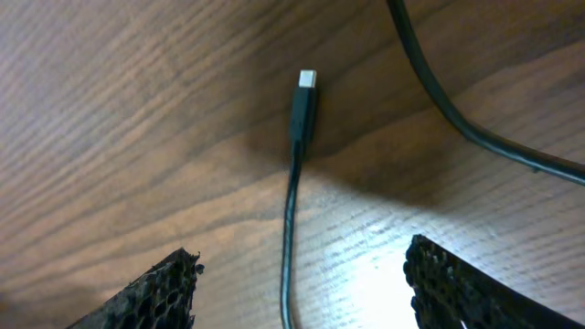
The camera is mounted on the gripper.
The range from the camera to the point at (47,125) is 17.3 cm.
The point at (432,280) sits 8.3 cm from the camera.
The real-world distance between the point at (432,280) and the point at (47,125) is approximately 21.1 cm.
